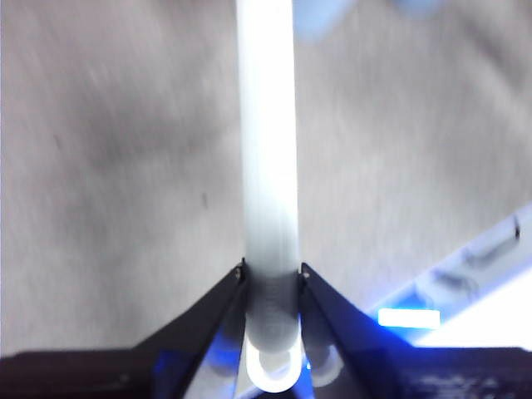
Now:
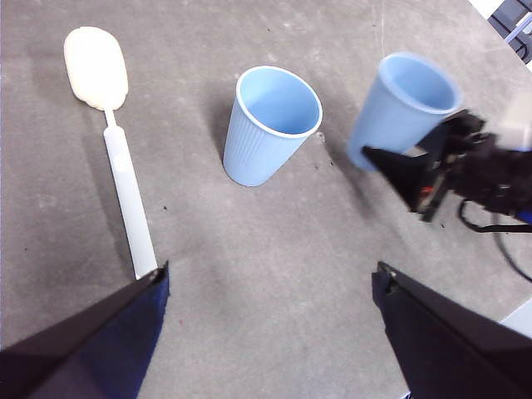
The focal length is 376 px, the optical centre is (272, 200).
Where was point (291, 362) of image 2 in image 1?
[365, 211]
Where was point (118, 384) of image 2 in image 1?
on the gripper
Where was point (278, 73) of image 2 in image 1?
out of view
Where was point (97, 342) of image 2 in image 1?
on the gripper
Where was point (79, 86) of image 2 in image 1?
out of view
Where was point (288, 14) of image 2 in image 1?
out of view
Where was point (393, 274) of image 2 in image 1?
on the gripper
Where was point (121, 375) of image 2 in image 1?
on the gripper
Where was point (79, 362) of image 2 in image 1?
on the gripper
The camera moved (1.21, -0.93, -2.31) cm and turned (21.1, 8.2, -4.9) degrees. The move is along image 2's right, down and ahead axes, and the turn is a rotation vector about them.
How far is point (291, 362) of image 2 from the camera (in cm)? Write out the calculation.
Same point in image 1: (365, 211)
Lens distortion: small
Without the rotation = (365, 211) rotated by (-21.1, -8.2, 4.9) degrees = (307, 362)
Parallax in x = 307 − 291 = 16 px
Pixels from centre = 307 − 272 = 35 px
Depth = (focal length × move right − pixels from centre × move ahead) ÷ parallax = (376 × 1.21 − 35 × (-2.31)) ÷ 16 = (454.96 − (-80.85)) ÷ 16 = 535.81 ÷ 16 = 33.5 cm
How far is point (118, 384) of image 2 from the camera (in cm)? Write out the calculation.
Same point in image 1: it moves with the camera, so can't triangulate
Depth by eye ≈ 9.6 cm
